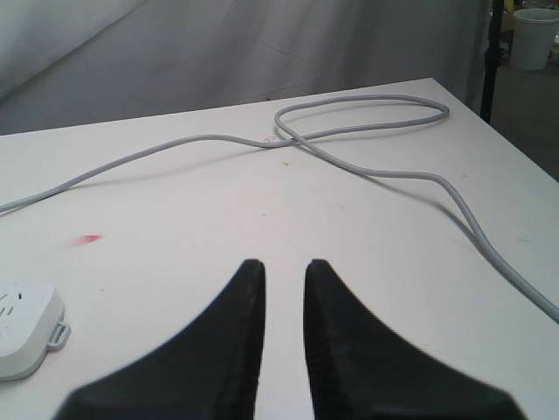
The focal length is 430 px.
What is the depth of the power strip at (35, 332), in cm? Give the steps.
Real span ≈ 6.1 cm
Edge pixels: (35, 285), (35, 371)
Span in pixels = 371 - 285 = 86 px
Depth = focal length · real span / span in pixels = 430 · 6.1 / 86 = 30.5 cm
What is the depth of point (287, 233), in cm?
40.3
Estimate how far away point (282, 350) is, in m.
0.300
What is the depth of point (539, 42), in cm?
215.9
